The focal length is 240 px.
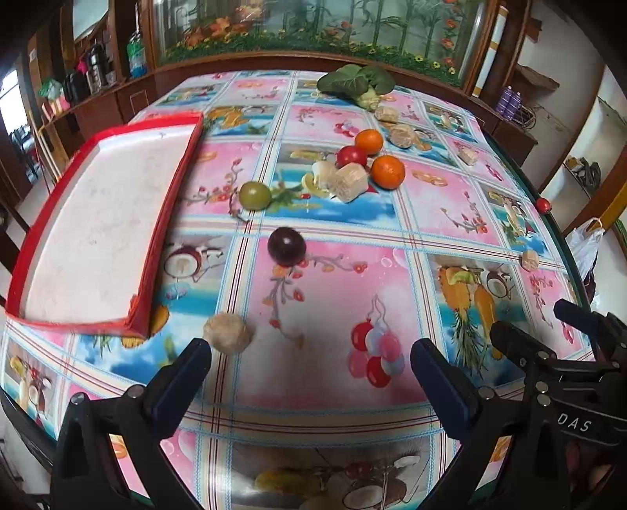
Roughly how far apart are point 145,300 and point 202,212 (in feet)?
0.321

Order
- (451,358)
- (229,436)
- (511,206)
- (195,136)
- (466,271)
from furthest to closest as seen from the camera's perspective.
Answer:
(511,206), (195,136), (466,271), (451,358), (229,436)

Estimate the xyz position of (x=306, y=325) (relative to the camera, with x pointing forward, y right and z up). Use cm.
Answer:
(15.3, -0.2, -3.5)

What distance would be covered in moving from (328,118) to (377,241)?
24.2cm

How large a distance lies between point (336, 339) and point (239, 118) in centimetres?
33.2

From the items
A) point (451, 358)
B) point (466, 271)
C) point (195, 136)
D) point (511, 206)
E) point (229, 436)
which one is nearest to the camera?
point (229, 436)

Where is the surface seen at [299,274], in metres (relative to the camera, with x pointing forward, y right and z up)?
(0.172, -0.008, -0.003)

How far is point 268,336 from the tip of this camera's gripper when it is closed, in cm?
3.1

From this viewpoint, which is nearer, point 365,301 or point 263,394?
point 263,394

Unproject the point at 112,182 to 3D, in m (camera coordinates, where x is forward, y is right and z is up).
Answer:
(0.204, -0.240, 0.106)

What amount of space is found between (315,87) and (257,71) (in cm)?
16.7

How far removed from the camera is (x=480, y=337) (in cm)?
15.5

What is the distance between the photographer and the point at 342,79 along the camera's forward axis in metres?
0.337

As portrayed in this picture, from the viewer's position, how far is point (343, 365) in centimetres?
14.0

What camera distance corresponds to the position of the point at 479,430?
0.152 feet

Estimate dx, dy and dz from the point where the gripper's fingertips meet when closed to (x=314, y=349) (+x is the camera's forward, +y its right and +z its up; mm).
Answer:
(14, 3, -14)

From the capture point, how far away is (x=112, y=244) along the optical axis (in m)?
0.163

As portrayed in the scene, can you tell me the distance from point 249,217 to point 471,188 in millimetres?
290

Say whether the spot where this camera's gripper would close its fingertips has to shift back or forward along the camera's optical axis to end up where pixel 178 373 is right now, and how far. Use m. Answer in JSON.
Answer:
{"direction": "back", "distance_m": 0.055}

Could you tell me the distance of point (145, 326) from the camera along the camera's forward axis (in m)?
0.129

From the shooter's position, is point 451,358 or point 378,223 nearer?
point 451,358

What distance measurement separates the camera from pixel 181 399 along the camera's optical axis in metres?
0.073

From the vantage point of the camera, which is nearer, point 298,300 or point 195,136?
point 298,300

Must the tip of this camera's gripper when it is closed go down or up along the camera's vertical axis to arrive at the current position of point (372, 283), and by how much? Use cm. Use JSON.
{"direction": "up", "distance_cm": 2.5}

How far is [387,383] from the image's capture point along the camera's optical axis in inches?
5.33

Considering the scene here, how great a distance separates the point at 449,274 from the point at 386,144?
20.5 cm

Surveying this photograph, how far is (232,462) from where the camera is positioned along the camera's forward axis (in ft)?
0.330
